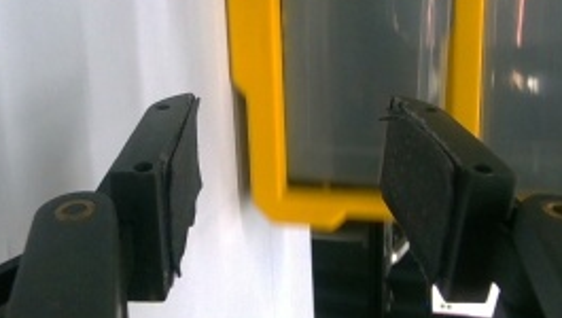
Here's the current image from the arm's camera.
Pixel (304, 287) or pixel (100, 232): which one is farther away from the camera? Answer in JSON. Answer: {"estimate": "pixel (304, 287)"}
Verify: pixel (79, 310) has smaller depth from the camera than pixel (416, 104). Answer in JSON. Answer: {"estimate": true}
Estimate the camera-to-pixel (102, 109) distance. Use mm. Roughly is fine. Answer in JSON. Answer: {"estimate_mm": 133}
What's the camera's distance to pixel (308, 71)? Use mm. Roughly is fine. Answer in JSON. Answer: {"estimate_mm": 238}
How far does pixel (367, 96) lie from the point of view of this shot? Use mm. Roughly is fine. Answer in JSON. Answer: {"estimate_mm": 235}
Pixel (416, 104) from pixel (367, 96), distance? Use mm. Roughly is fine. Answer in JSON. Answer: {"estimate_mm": 136}
